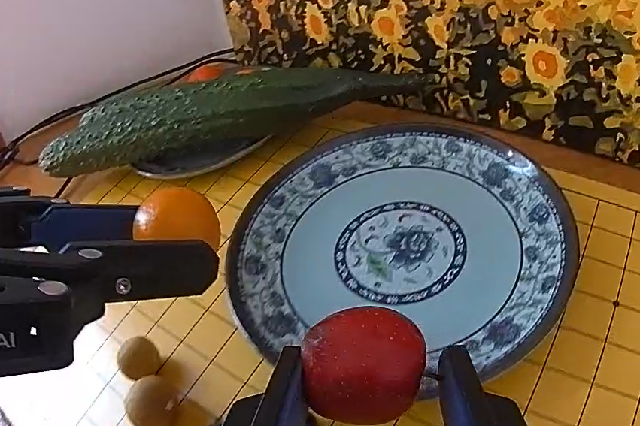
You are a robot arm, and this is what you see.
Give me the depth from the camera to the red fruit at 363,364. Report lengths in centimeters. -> ~10.3 centimeters
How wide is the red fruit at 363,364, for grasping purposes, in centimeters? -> ~2.9 centimeters
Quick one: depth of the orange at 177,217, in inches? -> ~6.1 inches
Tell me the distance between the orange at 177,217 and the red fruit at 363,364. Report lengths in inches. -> ~3.7 inches
